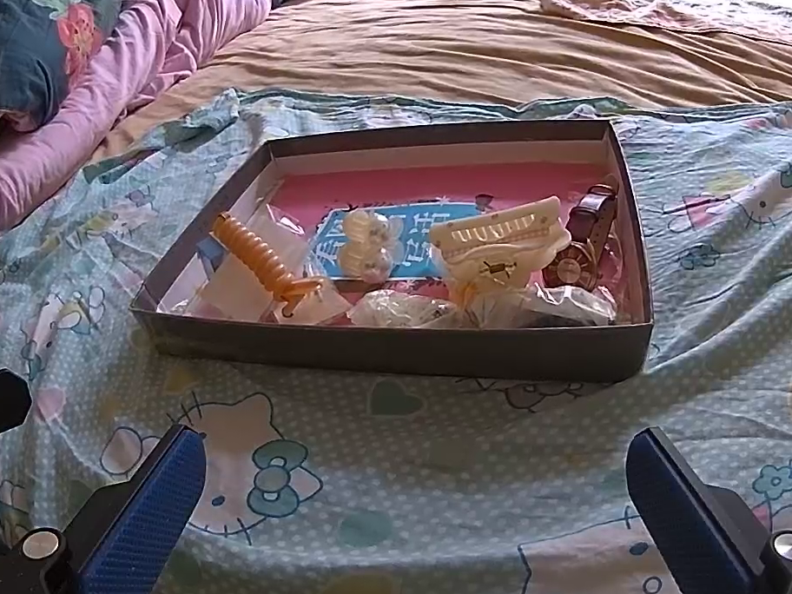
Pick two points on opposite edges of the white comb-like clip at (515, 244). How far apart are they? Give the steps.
True span ≈ 6.9 cm
Edges: (442, 267), (566, 229)
Span in the image = sqrt((566 - 442)^2 + (267 - 229)^2) = 130 px
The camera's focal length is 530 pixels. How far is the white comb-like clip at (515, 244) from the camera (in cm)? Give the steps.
Distance from the camera = focal length * true span / span in the image = 530 * 6.9 / 130 = 28.1 cm
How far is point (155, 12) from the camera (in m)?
0.850
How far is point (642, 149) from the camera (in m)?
0.408
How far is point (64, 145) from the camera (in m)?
0.622
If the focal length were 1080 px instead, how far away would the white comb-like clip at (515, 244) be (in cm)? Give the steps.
Distance from the camera = focal length * true span / span in the image = 1080 * 6.9 / 130 = 57.3 cm
